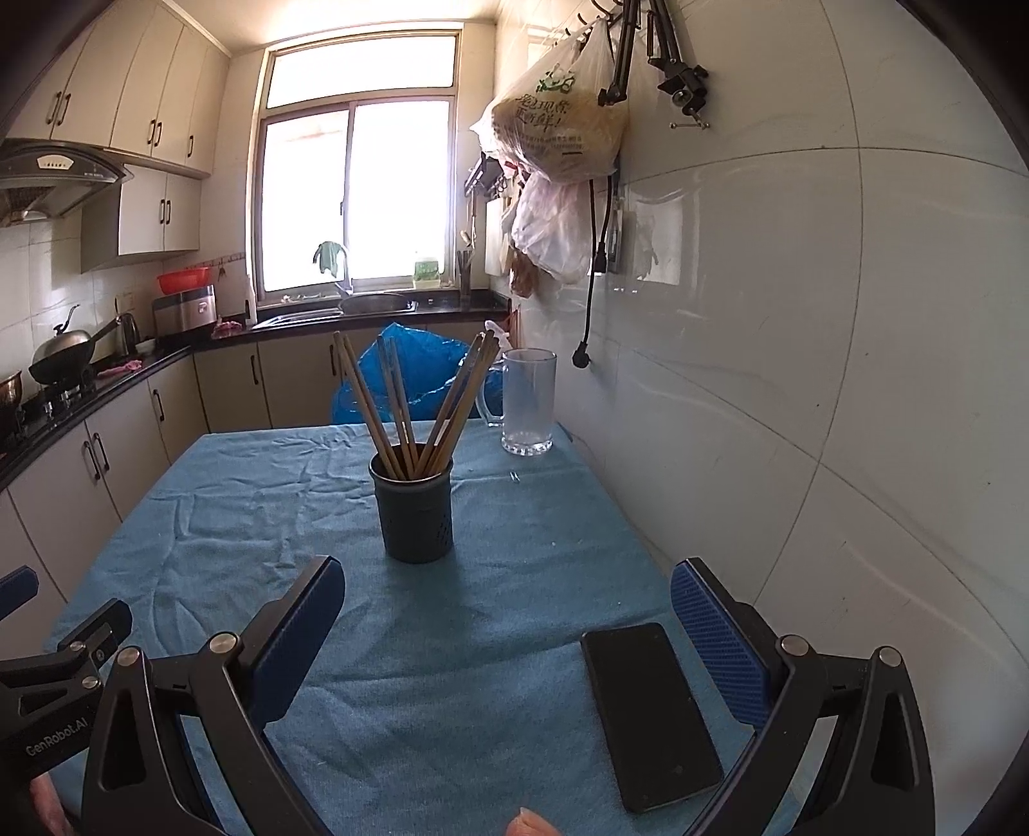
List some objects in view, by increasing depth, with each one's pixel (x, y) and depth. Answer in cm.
black smartphone: [662, 751]; 19.7 cm
dark gray cup: [416, 523]; 36.5 cm
wooden chopstick: [444, 450]; 38.1 cm
clear glass mug: [527, 420]; 59.6 cm
white plastic bag: [552, 226]; 72.8 cm
black power cord: [581, 358]; 80.3 cm
blue plastic bag: [429, 363]; 95.0 cm

